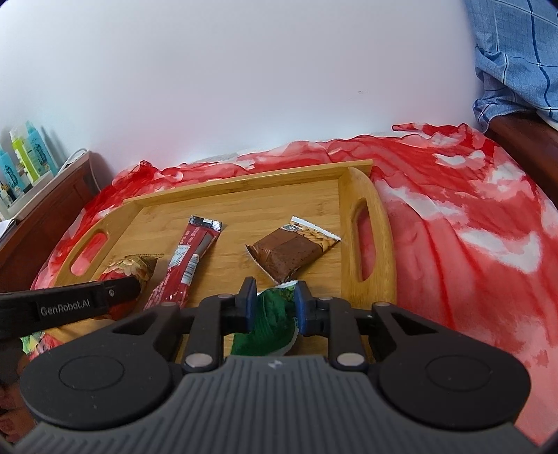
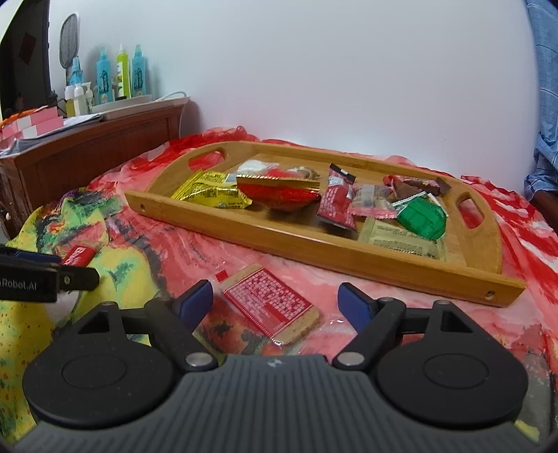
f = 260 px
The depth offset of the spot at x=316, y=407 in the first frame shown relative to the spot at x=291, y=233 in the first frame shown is -18 centimeters.
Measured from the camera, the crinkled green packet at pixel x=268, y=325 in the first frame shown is 12 centimeters away.
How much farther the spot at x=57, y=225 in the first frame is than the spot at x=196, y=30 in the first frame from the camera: 7 centimeters.
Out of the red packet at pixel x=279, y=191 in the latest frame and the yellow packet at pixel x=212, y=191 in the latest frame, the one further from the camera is the yellow packet.
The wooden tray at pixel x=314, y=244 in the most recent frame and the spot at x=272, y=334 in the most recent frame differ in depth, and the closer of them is the spot at x=272, y=334 in the most recent frame.
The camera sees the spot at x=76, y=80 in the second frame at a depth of 50 centimeters.
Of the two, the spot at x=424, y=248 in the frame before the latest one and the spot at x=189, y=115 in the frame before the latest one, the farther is the spot at x=189, y=115 in the frame before the latest one.
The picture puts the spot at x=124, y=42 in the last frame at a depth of 67 centimeters.
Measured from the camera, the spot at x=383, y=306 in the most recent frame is 9 centimeters away.
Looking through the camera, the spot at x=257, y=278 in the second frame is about 17 centimeters away.
